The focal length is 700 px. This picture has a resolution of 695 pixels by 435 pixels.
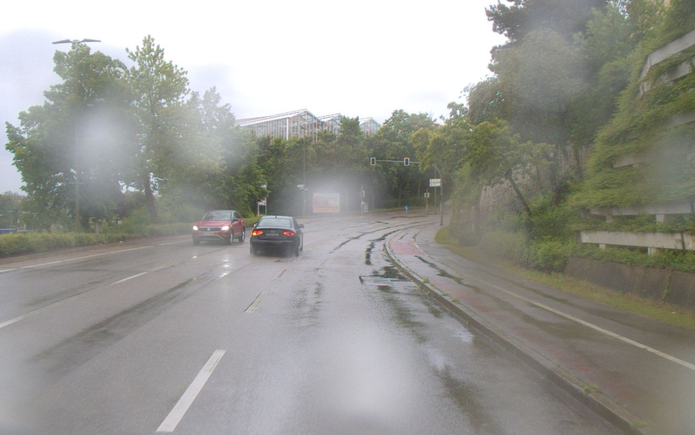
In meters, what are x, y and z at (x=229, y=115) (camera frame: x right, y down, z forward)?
(-8.65, -7.15, 51.17)

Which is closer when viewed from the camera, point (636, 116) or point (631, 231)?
point (631, 231)

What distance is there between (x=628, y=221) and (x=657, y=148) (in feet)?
4.91

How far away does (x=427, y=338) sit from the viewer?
28.6 feet

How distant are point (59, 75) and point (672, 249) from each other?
2801cm

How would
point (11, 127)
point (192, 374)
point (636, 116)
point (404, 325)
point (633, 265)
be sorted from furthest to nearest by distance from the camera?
point (11, 127)
point (636, 116)
point (633, 265)
point (404, 325)
point (192, 374)

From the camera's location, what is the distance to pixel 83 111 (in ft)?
98.9

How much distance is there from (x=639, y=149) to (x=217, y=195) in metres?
36.7

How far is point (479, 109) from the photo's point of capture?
24.3 meters

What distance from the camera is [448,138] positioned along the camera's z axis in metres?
21.2

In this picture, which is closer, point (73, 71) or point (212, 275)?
point (212, 275)

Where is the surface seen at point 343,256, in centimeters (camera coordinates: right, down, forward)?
(-15, 134, 2538)

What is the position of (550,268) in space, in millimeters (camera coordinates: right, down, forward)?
(5237, 1246, 18185)

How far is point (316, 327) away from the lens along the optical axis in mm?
9302

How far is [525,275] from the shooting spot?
56.3ft

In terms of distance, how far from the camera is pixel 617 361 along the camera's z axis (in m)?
6.97

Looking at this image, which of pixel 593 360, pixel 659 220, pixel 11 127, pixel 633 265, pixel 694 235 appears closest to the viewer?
pixel 593 360

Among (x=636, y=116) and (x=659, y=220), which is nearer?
(x=659, y=220)

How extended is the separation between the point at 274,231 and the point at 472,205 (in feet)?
48.5

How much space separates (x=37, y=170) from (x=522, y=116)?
20.2m

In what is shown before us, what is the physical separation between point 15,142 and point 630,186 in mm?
26986

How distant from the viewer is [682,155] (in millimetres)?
13557

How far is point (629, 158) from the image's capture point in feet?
51.7
